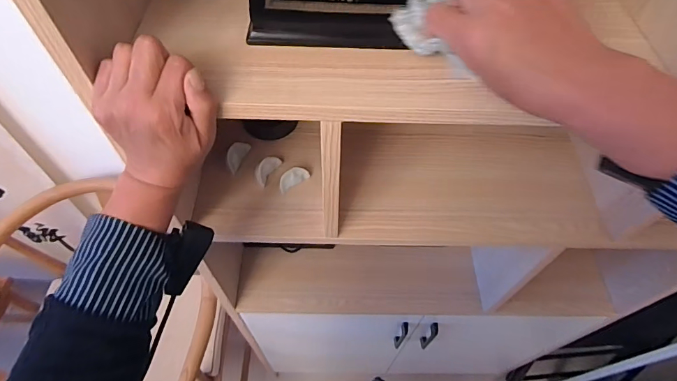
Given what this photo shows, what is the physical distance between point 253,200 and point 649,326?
1.281m

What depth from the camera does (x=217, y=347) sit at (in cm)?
102.7

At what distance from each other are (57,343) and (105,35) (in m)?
0.251

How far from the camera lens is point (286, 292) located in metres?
0.811

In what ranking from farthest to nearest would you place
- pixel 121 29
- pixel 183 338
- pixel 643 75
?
1. pixel 183 338
2. pixel 121 29
3. pixel 643 75

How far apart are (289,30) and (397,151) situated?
0.291m

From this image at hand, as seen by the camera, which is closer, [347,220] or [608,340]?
[347,220]

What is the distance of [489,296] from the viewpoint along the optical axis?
771 mm

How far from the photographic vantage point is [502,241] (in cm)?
54.6

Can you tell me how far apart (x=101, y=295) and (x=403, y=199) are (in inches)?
15.05

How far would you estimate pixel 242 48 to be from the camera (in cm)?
37.3

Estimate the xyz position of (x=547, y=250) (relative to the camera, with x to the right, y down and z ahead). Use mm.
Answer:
(295, 85, 563)

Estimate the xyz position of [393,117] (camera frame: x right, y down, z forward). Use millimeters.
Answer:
(47, -63, 342)

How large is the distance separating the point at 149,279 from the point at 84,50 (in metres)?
0.191

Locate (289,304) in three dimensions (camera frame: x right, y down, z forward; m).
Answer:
(-0.097, 0.228, 0.798)

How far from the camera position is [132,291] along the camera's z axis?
13.28 inches

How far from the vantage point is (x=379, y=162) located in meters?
0.600

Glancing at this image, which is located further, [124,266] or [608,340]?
[608,340]

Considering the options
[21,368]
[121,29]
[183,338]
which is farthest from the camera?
[183,338]

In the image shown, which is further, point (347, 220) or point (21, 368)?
point (347, 220)

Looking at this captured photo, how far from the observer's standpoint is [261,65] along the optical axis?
0.362 meters

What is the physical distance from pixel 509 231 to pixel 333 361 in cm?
105.0

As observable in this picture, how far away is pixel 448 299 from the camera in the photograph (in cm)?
80.0
